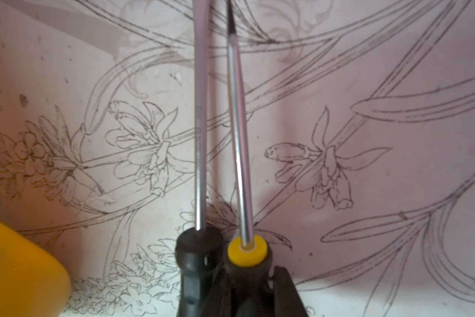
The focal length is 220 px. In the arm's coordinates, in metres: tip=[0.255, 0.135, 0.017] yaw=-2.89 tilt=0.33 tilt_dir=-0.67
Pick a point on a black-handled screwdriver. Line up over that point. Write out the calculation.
Black-handled screwdriver: pixel (198, 134)
Where the gripper would land: (258, 264)
Error right in the image ≈ -0.026 m
Error up in the image ≈ 0.058 m
Image right, in the arm's axes = (cos(yaw), sin(yaw)) = (cos(-2.89), sin(-2.89)) = (-0.969, -0.249)
Image up, in the arm's axes = (-sin(yaw), cos(yaw)) = (0.249, -0.969)
Move = error right × image right + error up × image up = -0.026 × (-0.969, -0.249) + 0.058 × (0.249, -0.969) = (0.040, -0.050) m
Target = tip + move = (0.255, 0.135) + (0.040, -0.050) = (0.295, 0.085) m
Length of the move = √(0.040² + (-0.050)²) = 0.064 m
Already lined up (within 0.02 m)? 0.064 ≥ 0.02, so no
